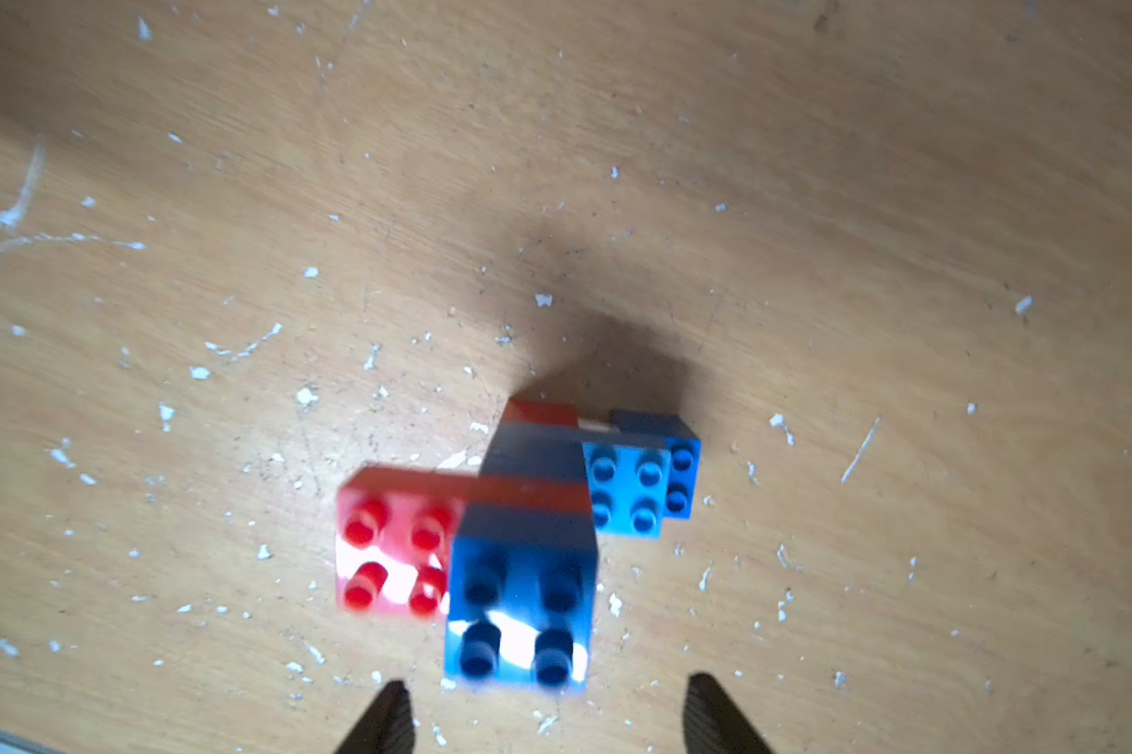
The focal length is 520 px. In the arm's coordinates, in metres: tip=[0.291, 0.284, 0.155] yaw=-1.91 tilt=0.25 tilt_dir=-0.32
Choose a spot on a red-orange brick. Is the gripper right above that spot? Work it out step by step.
Red-orange brick: at (395, 544)
Spot straight below the gripper: (537, 663)
Gap right in the picture ≈ -0.036 m
Gap up in the picture ≈ 0.014 m
Picture right, in the arm's axes = (cos(yaw), sin(yaw)) = (cos(-1.91), sin(-1.91)) = (-0.333, -0.943)
Picture up, in the arm's axes = (-sin(yaw), cos(yaw)) = (0.943, -0.333)
Move = gap right × picture right + gap up × picture up = -0.036 × (-0.333, -0.943) + 0.014 × (0.943, -0.333) = (0.025, 0.029) m
Goal = tip + move = (0.291, 0.284) + (0.025, 0.029) = (0.316, 0.313) m
Length of the move = √(0.025² + 0.029²) = 0.038 m
Lined up (within 0.02 m)? 0.038 ≥ 0.02, so no
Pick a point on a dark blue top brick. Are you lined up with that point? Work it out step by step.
Dark blue top brick: at (521, 610)
Spot straight below the gripper: (537, 663)
Gap right in the picture ≈ -0.004 m
Gap up in the picture ≈ 0.009 m
Picture right, in the arm's axes = (cos(yaw), sin(yaw)) = (cos(-1.91), sin(-1.91)) = (-0.333, -0.943)
Picture up, in the arm's axes = (-sin(yaw), cos(yaw)) = (0.943, -0.333)
Move = gap right × picture right + gap up × picture up = -0.004 × (-0.333, -0.943) + 0.009 × (0.943, -0.333) = (0.010, 0.001) m
Goal = tip + move = (0.291, 0.284) + (0.010, 0.001) = (0.301, 0.285) m
Length of the move = √(0.010² + 0.001²) = 0.010 m
Lined up (within 0.02 m)? 0.010 < 0.02, so yes
